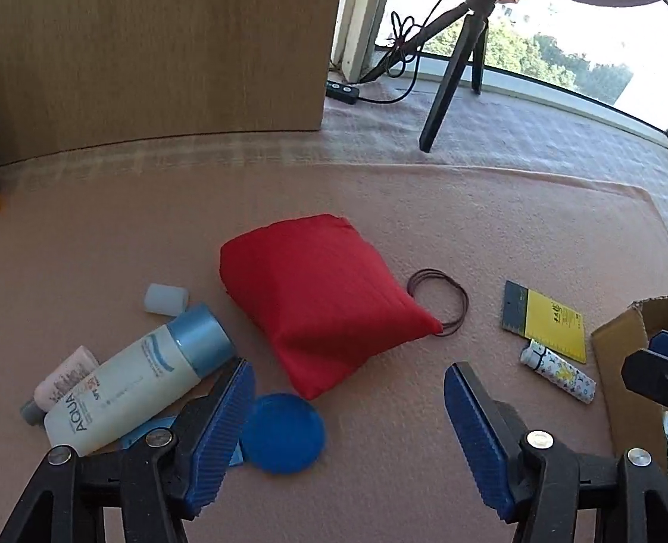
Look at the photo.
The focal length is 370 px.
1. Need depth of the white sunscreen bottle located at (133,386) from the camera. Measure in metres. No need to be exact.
0.20 metres, roughly.
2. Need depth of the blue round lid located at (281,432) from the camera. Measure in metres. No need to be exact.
0.22 metres, roughly.
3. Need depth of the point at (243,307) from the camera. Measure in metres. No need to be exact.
0.25 metres, roughly.
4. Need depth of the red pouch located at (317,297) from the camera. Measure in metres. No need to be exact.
0.23 metres, roughly.
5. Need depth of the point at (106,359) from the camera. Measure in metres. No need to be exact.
0.23 metres, roughly.
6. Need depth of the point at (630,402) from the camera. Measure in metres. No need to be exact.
0.23 metres, roughly.
